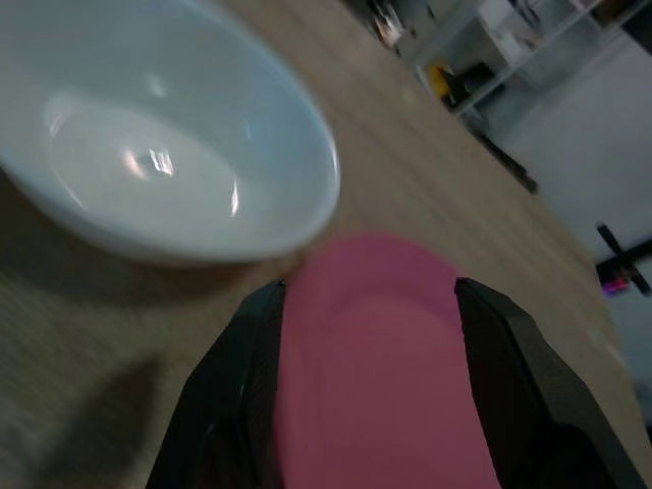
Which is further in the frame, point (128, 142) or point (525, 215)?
point (525, 215)

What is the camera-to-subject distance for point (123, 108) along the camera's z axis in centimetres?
18.6

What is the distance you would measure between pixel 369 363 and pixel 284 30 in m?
0.340

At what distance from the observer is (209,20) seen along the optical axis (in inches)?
7.63

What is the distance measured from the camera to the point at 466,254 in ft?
1.254

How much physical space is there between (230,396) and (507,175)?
610 millimetres

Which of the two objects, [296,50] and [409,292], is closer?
[409,292]

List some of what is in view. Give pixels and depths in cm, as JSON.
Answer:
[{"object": "empty bowl", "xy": [153, 164], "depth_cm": 18.4}, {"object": "plate", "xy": [373, 356], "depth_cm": 21.1}]

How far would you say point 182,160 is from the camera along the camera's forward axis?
0.196 metres

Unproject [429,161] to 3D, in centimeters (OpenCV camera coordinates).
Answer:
(11.0, -8.5, 45.3)

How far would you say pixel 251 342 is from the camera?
76mm

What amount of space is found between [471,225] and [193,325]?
33.4 cm

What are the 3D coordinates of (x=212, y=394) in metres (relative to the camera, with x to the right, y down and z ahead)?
(-0.019, 0.025, 0.067)

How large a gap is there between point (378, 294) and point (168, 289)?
0.395ft

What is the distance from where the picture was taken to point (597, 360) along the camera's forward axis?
434 millimetres

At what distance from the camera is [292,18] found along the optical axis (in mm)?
435

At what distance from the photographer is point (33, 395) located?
0.121 meters

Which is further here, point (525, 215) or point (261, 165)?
point (525, 215)
